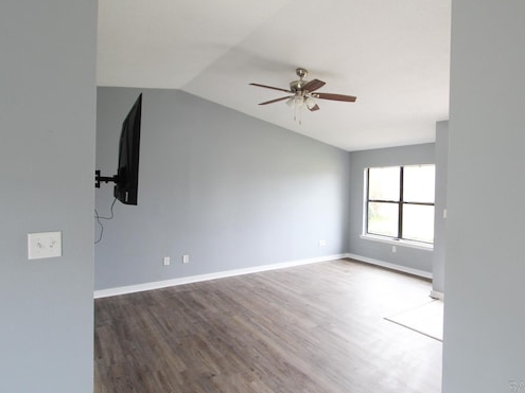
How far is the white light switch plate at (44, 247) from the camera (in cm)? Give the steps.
Edges: (27, 245), (62, 245)
Actual span ≈ 15.9 cm
Apparent span = 62 - 27 = 35 px
Focal length ≈ 300 px
Depth = focal length * actual span / apparent span = 300 * 15.9 / 35 = 136.3 cm
